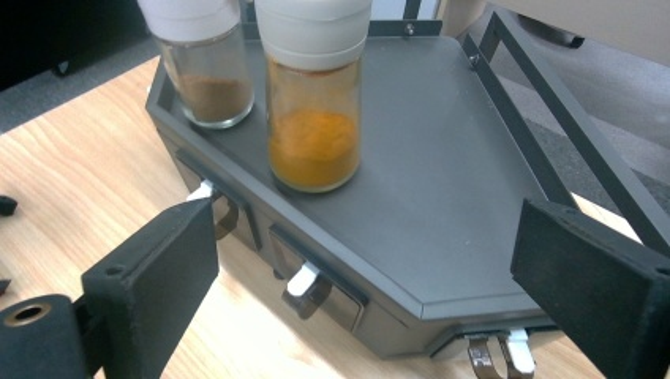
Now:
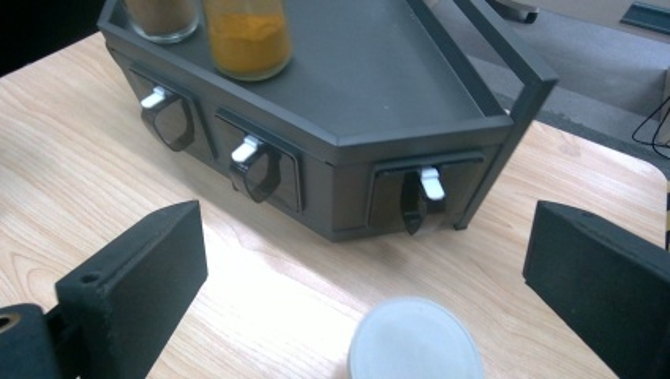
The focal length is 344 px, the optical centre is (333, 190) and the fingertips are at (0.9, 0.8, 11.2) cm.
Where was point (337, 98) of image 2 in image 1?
[411, 223]
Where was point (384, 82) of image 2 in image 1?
[464, 202]
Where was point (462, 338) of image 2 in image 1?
out of view
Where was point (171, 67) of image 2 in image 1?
[223, 172]
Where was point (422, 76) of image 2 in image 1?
[506, 194]
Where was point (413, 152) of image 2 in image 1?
[502, 318]
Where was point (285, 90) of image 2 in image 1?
[350, 208]
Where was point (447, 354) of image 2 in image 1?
out of view
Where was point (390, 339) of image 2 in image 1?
out of view
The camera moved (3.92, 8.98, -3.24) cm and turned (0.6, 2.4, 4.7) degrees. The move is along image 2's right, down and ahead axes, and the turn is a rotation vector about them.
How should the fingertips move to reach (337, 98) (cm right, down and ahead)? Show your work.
In image 1: (411, 223)
Lens distortion: small
Without the rotation = (411, 223) rotated by (-0.6, -2.4, -4.7) degrees = (399, 220)
Parallax in y = 220 - 98 = 122 px
Pixels from centre = 220 - 190 = 30 px
Depth = (focal length * move down - pixels from centre * move ahead) / parallax = (344 * 8.98 - 30 * (-3.24)) / 122 = (3089.12 - (-97.2)) / 122 = 3186.32 / 122 = 26.1 cm
Right of the camera = (x - centre x) * depth / focal length = (337 - 333) * 26.1 / 344 = 0.3 cm
Down from the camera = (y - centre y) * depth / focal length = (98 - 190) * 26.1 / 344 = -7.0 cm
From the fingertips = (right, down, depth) - fingertips = (0.3, -7.0, 26.1) - (0.9, 0.8, 11.2) = (-0.6, -7.8, 14.9) cm
Would closing now pinch that exact spot? no
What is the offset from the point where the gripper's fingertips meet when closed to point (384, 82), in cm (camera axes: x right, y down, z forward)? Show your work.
In image 1: (464, 202)
Lens distortion: small
Without the rotation = (464, 202) rotated by (-0.6, -2.4, -4.7) degrees = (448, 195)
Parallax in y = 195 - 82 = 113 px
Pixels from centre = 195 - 190 = 5 px
Depth = (focal length * move down - pixels from centre * move ahead) / parallax = (344 * 8.98 - 5 * (-3.24)) / 113 = (3089.12 - (-16.2)) / 113 = 3105.32 / 113 = 27.5 cm
Right of the camera = (x - centre x) * depth / focal length = (384 - 333) * 27.5 / 344 = 4.1 cm
Down from the camera = (y - centre y) * depth / focal length = (82 - 190) * 27.5 / 344 = -8.6 cm
From the fingertips = (right, down, depth) - fingertips = (4.1, -8.6, 27.5) - (0.9, 0.8, 11.2) = (3.2, -9.4, 16.3) cm
Would closing now pinch that exact spot? no
